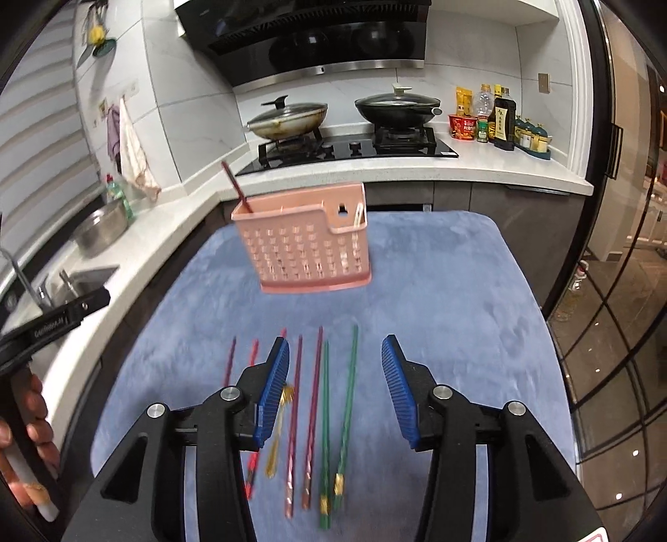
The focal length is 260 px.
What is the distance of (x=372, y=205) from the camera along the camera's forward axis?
0.747 m

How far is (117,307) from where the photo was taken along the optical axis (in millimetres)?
389

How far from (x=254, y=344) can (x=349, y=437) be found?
7.39 inches

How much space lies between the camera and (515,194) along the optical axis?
63.5 cm

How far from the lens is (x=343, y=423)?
0.253 meters

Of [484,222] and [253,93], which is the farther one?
[253,93]

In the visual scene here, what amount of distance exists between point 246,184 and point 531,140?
113.6 centimetres

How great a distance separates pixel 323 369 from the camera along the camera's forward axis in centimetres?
30.8

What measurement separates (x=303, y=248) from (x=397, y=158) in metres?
0.531

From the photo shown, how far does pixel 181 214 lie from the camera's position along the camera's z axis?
64.9 cm

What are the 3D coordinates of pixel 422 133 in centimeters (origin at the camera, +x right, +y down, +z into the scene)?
(32.9, -55.3, 82.2)

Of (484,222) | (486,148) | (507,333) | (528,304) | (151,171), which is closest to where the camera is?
(507,333)

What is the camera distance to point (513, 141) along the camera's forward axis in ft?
2.429

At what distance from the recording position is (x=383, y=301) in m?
0.376

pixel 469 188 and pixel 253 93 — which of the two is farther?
pixel 253 93

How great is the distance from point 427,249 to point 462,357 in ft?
0.735

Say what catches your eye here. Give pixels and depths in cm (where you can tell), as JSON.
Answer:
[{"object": "green chopsticks", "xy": [348, 409], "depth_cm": 26.6}, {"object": "pink perforated utensil holder", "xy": [307, 246], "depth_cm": 35.8}, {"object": "small gold fork", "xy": [278, 430]}, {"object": "blue mat", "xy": [438, 292], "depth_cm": 37.2}]

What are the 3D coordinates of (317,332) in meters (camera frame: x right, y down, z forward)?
(-0.025, 0.072, 0.354)
